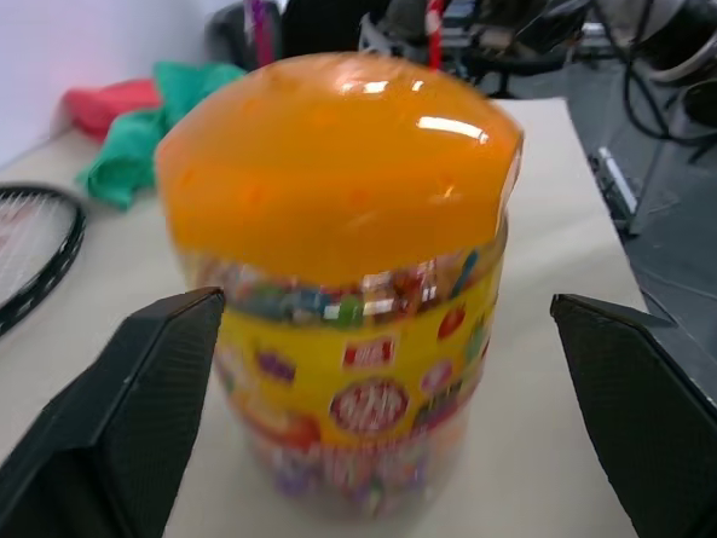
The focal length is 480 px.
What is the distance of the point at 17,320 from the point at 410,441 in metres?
0.29

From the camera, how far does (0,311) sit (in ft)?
1.01

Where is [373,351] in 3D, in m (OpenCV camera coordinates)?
(0.004, 0.022, 0.125)

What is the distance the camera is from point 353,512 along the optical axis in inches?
7.36

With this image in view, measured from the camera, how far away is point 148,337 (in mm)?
70

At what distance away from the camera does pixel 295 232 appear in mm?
108

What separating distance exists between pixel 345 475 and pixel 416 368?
0.06 m

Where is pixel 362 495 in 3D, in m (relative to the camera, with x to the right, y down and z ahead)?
(0.001, 0.085, 0.177)

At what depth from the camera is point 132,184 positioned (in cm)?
44.8

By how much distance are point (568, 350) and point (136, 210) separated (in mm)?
421

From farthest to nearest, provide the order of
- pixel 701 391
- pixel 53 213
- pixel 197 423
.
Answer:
pixel 53 213 > pixel 197 423 > pixel 701 391

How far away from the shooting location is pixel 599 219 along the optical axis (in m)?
0.40

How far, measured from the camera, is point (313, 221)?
10.6 centimetres

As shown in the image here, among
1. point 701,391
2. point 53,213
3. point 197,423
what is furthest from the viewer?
point 53,213

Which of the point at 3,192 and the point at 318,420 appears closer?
the point at 318,420

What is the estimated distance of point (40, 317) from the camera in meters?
0.32

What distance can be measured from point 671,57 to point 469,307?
0.34 metres

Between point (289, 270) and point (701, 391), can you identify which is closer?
point (701, 391)

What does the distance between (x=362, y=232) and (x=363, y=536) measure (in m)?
0.15

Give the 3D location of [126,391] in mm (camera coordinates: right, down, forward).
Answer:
(-30, 16, 61)

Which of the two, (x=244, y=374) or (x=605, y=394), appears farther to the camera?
(x=244, y=374)

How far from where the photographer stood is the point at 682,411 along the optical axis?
6.2cm

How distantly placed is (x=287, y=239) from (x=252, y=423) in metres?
0.08
